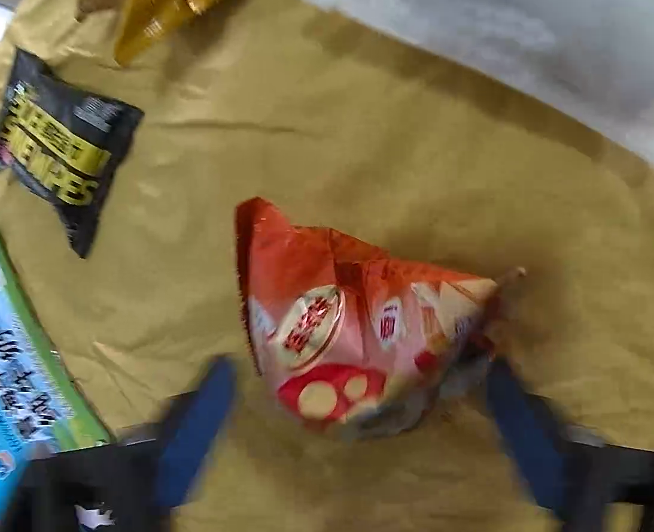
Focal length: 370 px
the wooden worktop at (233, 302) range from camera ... No wooden worktop in this image
